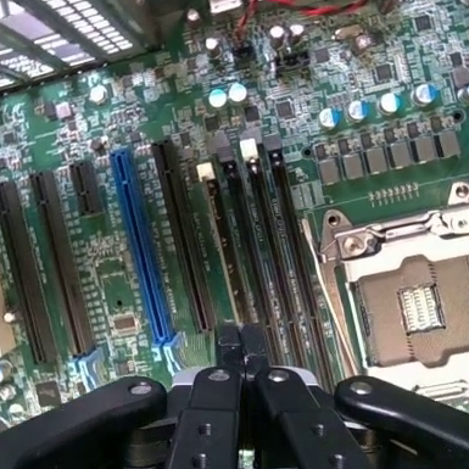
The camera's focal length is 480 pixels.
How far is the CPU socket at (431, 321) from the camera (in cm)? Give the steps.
True size: about 8.2 cm
Opposite edges: (409, 216), (448, 397)
Size in the image = sqrt((448 - 409)^2 + (397 - 216)^2) = 185 px
Distance = focal length * true size / size in the image = 480 * 8.2 / 185 = 21.3 cm
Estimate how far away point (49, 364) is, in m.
0.238
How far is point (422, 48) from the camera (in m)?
0.208
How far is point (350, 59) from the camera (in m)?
0.212
